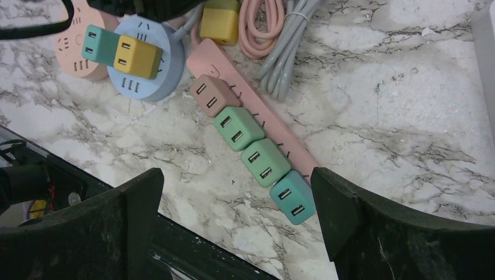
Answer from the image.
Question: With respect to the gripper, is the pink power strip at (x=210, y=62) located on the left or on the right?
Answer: left

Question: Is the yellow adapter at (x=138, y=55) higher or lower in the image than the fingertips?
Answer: higher

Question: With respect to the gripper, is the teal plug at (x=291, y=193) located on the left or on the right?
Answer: right

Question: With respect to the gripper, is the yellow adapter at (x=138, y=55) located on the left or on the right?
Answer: left

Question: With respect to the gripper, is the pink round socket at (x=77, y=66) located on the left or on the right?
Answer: left

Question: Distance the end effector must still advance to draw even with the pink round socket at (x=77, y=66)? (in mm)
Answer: 239

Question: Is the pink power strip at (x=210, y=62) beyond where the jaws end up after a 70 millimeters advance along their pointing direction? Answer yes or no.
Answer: yes

